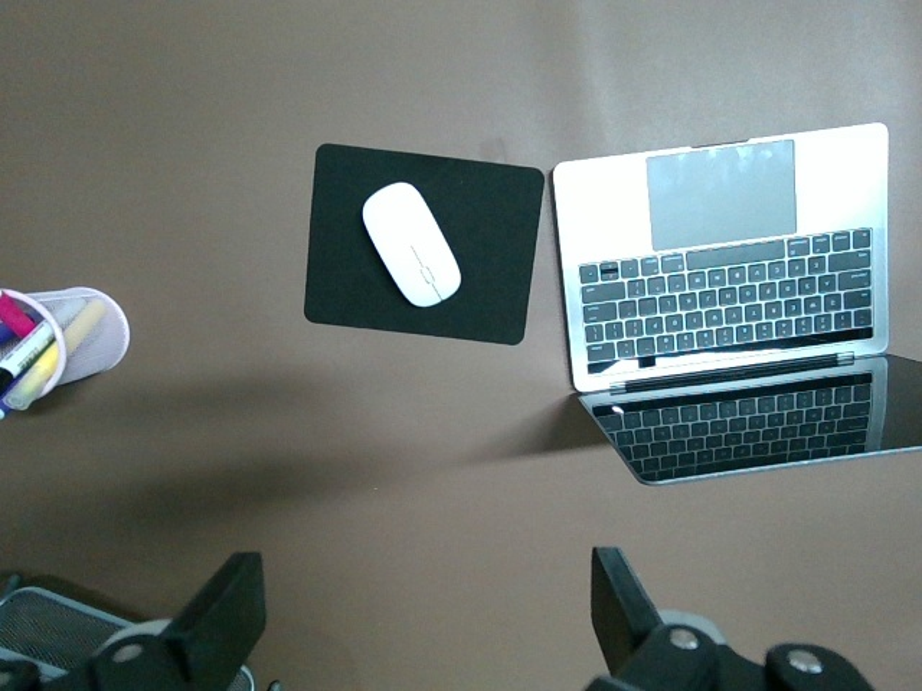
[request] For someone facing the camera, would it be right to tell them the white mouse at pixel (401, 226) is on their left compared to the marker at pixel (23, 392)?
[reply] yes
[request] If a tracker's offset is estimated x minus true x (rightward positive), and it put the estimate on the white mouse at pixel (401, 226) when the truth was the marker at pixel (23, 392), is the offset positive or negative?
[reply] positive
